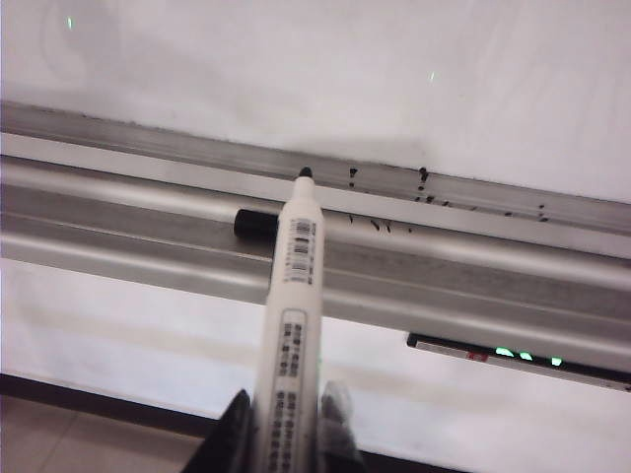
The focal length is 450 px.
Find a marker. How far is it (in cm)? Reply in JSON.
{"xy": [286, 389], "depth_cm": 9.4}
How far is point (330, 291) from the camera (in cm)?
21.3
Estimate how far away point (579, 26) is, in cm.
18.2
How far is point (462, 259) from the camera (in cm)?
24.0
